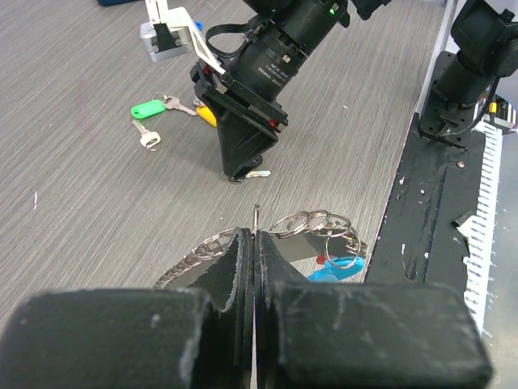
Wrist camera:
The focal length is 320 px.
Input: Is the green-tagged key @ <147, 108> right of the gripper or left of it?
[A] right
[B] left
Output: B
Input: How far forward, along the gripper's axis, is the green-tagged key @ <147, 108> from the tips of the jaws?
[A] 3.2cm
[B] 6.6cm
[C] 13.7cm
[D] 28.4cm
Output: D
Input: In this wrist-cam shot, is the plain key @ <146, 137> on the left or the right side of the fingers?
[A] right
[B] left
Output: B
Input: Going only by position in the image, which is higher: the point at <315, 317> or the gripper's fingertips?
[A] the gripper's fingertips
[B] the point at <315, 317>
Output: A
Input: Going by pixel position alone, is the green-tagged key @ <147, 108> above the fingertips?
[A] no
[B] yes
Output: B
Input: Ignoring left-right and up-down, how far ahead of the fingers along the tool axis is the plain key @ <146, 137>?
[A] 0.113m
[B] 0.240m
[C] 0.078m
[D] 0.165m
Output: B
